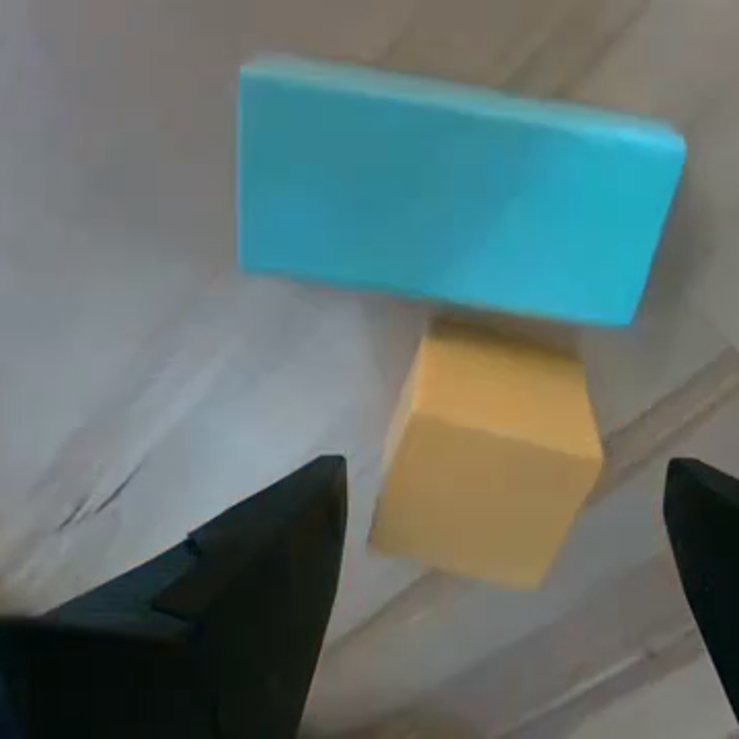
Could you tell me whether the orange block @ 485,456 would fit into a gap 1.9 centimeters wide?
No.
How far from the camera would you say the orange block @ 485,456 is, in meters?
~0.097 meters.
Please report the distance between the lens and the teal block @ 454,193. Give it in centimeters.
~9.0 centimeters.
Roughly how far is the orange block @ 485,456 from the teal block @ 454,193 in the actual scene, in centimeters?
~3.7 centimeters.
